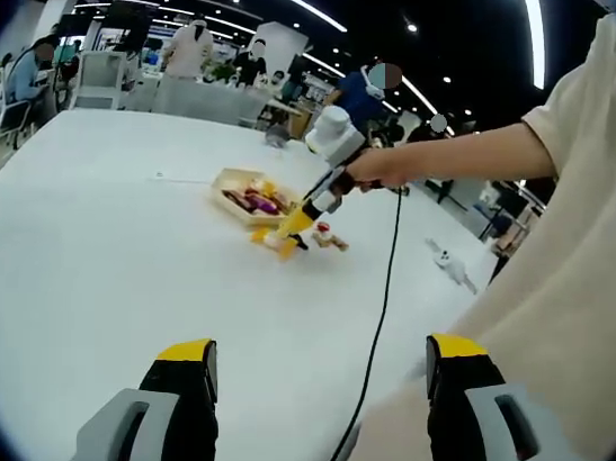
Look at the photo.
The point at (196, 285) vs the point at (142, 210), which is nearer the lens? point at (196, 285)
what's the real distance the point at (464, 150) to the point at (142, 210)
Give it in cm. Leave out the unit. 50.5
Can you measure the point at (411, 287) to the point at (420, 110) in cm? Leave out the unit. 585.5
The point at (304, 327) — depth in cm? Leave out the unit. 30.7
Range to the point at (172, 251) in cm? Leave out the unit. 31.0
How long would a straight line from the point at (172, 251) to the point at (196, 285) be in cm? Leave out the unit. 7.0
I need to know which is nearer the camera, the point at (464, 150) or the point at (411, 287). point at (464, 150)
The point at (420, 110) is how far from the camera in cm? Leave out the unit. 483.0
